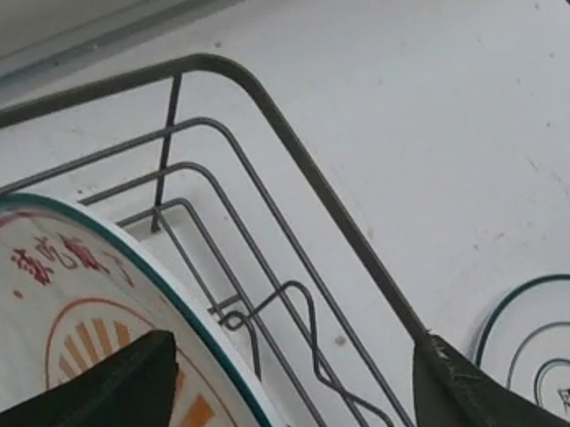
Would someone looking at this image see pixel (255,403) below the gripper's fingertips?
Yes.

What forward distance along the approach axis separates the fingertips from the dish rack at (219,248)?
157 mm.

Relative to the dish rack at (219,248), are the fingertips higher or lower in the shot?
Lower.

